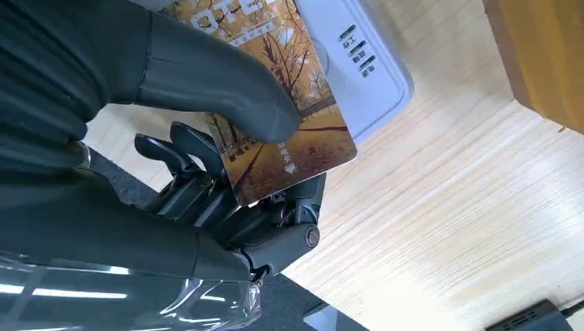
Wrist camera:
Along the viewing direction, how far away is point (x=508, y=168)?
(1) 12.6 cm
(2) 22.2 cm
2
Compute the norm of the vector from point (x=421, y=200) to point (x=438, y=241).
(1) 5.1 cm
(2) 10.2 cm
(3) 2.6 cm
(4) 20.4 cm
1
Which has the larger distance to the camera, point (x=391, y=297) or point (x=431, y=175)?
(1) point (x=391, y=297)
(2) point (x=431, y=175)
1
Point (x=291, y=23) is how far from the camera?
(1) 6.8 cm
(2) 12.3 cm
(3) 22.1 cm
2
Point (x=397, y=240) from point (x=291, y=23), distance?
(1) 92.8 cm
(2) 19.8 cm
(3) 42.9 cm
2
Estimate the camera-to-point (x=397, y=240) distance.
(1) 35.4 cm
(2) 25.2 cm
2
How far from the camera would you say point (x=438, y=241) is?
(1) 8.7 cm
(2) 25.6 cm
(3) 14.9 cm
2
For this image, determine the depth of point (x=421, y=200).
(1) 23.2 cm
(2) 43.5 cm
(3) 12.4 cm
1
